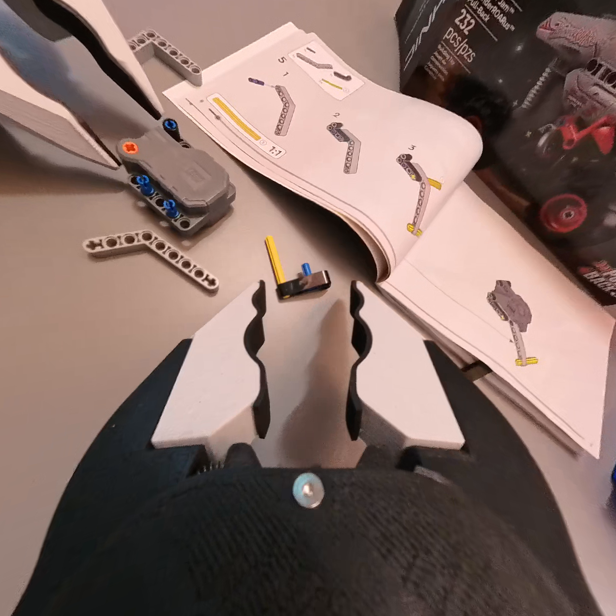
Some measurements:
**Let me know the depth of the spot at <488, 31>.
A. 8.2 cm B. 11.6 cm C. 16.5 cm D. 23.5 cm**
C

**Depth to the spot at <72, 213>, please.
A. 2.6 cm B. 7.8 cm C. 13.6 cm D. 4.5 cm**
C

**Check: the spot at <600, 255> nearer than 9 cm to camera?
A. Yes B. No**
B

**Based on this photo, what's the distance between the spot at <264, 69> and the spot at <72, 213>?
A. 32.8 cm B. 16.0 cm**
B

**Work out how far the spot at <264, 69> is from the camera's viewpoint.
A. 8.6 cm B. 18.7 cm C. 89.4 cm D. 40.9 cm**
B

